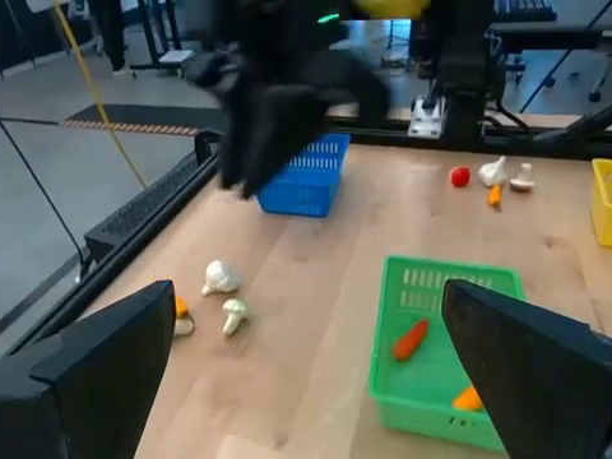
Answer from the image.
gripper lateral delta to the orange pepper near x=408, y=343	11 cm to the right
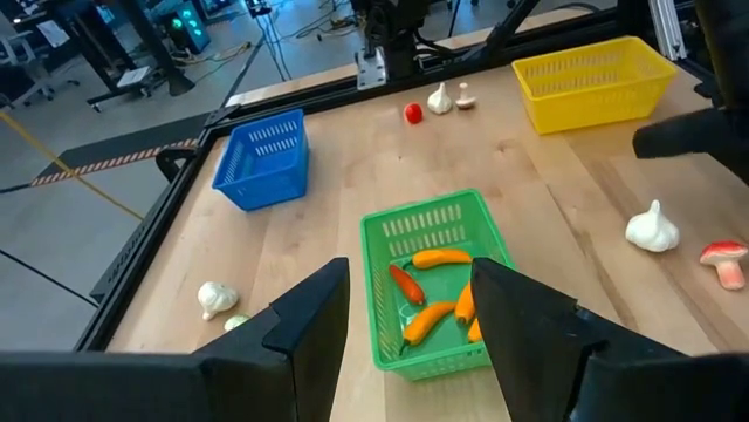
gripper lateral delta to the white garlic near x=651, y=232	21 cm to the right
